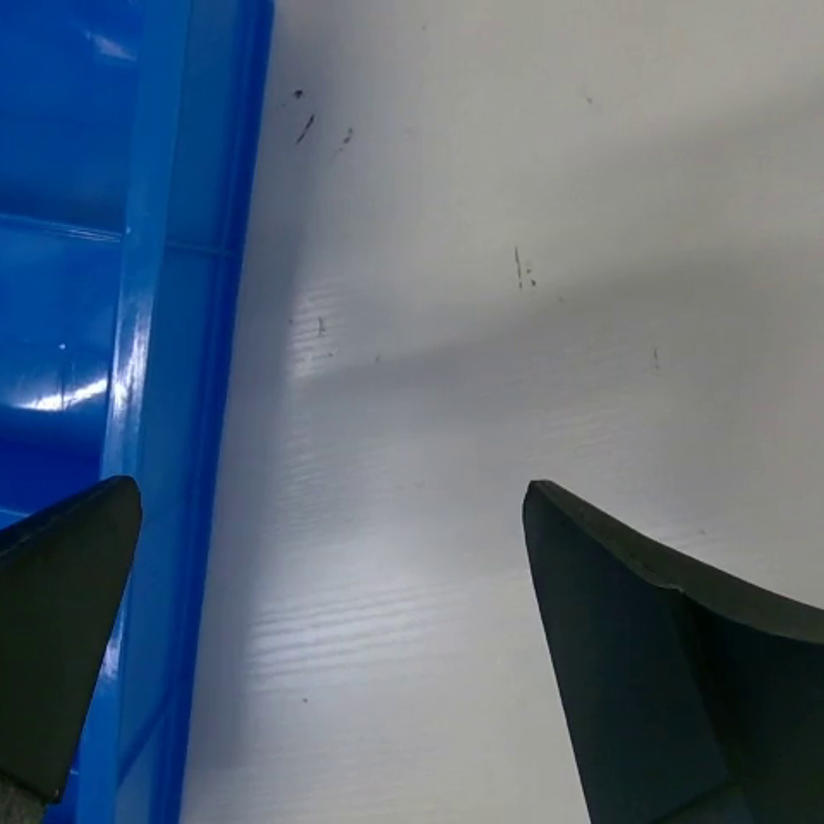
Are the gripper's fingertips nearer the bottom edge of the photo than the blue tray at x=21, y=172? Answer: Yes.
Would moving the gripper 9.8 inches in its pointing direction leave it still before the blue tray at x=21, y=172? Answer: No.
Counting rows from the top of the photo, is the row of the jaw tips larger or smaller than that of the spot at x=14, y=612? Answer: Smaller.
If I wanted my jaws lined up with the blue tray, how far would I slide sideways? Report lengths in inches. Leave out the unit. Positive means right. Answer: -4
